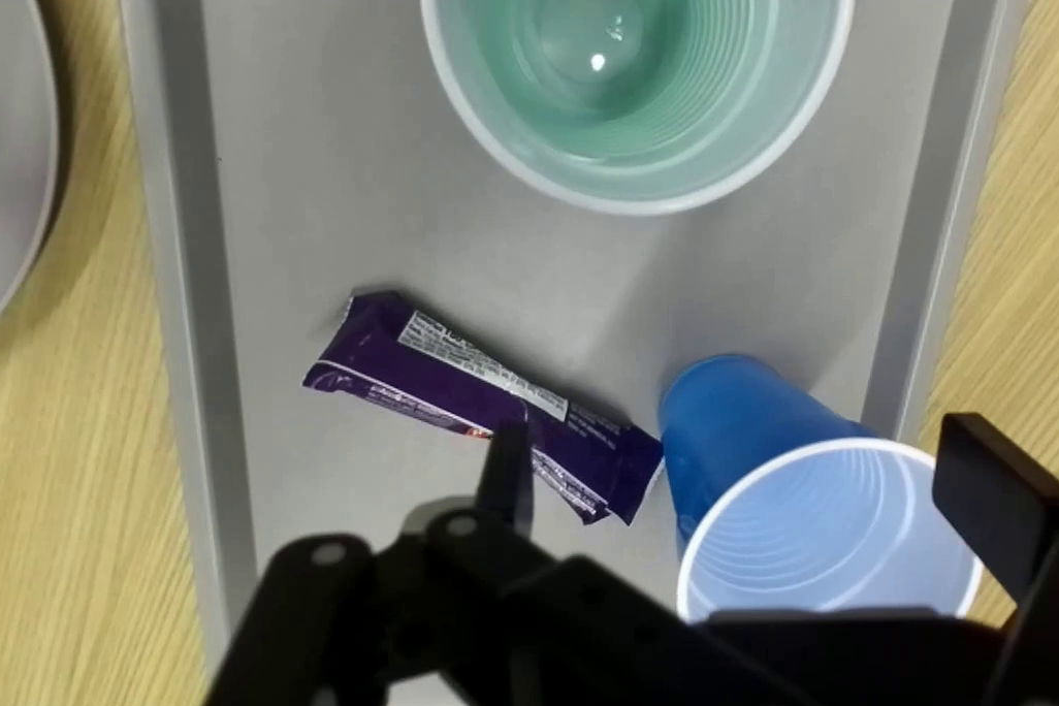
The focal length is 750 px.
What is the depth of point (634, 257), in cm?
30.1
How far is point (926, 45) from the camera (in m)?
0.282
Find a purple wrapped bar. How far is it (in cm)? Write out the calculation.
Location: (463, 381)
Endpoints: (336, 332), (648, 485)
Apparent span = sqrt((648 - 336)^2 + (485 - 332)^2) = 347 px
Physical span ≈ 14.1 cm
Depth = focal length * physical span / apparent span = 750 * 14.1 / 347 = 30.5 cm
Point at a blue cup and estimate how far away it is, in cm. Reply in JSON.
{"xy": [751, 412], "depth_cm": 25.4}
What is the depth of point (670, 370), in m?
0.320
